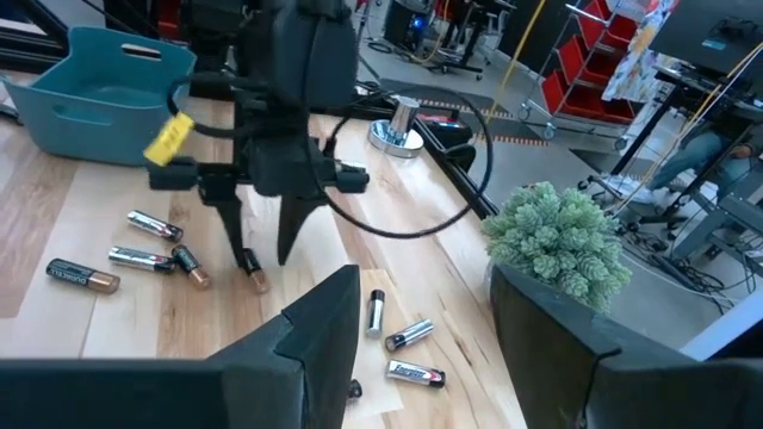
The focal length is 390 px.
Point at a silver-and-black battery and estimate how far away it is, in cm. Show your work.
Position in the image: (377, 293)
Edge pixels: (373, 338), (377, 290)
Span in pixels = √((377 - 373)² + (338 - 290)²) = 48 px
Physical span ≈ 4.7 cm
Distance = focal length × physical span / span in pixels = 390 × 4.7 / 48 = 38.2 cm
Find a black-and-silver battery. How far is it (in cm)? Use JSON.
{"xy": [417, 331], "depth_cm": 35.2}
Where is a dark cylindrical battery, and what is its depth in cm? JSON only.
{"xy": [64, 269], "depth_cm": 29.3}
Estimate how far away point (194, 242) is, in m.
0.37
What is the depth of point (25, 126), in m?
0.38
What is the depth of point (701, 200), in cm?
274.0
